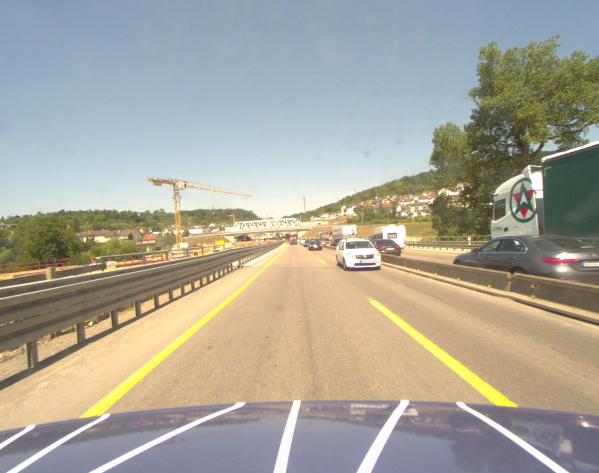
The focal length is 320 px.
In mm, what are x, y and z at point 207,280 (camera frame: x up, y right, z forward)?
(-1853, -3843, 13243)

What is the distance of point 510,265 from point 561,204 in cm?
404

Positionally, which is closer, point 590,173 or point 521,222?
point 590,173

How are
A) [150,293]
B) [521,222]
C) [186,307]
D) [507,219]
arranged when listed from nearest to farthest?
[150,293] → [186,307] → [521,222] → [507,219]

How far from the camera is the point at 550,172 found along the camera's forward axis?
34.2 feet

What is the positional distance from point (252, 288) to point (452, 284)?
6.67 meters

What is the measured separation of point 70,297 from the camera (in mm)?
4906

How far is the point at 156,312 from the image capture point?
8187 mm

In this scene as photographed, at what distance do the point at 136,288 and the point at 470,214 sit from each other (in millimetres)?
45545

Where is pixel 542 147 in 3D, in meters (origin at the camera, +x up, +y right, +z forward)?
(10.87, 29.72, 39.40)

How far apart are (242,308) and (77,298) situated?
3.83m

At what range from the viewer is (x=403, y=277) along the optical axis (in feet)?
41.5

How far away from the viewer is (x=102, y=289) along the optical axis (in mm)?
5719

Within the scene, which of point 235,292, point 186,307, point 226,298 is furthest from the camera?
point 235,292

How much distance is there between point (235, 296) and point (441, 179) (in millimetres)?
41504

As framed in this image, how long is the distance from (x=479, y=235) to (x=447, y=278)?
3982 cm

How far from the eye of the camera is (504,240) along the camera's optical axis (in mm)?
12962

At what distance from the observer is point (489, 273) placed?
8873 mm

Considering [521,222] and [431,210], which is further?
[431,210]

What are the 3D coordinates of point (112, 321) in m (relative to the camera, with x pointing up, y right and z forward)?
(-1.67, -3.66, 6.18)

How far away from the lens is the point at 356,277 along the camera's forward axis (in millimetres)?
13147

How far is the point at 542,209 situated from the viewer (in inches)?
426
